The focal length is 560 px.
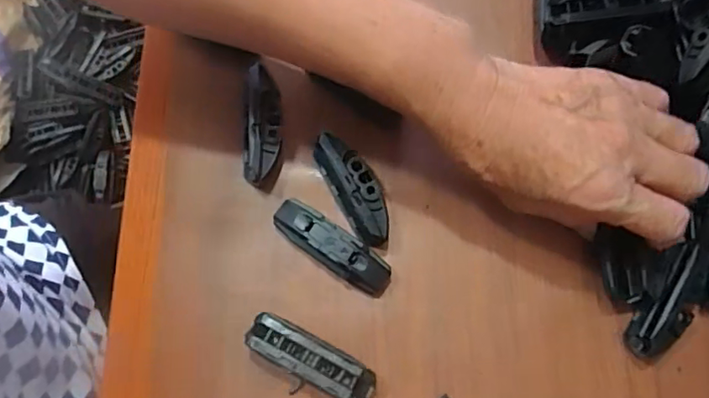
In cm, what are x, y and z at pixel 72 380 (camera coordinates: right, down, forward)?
(-18.1, 11.7, 36.1)

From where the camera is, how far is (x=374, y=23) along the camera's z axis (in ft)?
0.82

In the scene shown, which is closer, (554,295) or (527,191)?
(527,191)

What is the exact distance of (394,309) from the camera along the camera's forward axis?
12.58 inches

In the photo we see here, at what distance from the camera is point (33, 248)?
16.36 inches

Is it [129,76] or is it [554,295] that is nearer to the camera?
[554,295]

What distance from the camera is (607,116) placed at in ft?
0.86

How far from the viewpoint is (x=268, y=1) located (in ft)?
0.80

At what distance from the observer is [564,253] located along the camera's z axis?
0.33 meters

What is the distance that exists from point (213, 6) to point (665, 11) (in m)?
0.25

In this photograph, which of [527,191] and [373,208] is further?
[373,208]

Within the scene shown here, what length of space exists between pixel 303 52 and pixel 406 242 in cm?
12.6

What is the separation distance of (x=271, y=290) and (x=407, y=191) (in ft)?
0.32

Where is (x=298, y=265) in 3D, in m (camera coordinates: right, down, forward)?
(-0.032, 0.038, 0.323)

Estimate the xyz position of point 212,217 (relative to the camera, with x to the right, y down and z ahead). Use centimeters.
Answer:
(-8.3, 1.1, 32.9)

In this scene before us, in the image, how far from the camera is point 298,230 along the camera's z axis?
31.2 cm

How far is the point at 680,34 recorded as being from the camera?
339mm

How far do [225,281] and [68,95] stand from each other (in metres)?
0.49

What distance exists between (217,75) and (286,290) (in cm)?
14.4

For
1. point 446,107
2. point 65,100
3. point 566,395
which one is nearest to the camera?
point 446,107

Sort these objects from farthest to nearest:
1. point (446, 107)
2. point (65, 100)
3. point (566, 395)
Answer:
1. point (65, 100)
2. point (566, 395)
3. point (446, 107)

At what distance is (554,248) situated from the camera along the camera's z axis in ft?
1.07

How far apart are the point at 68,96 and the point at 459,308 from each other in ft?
1.90
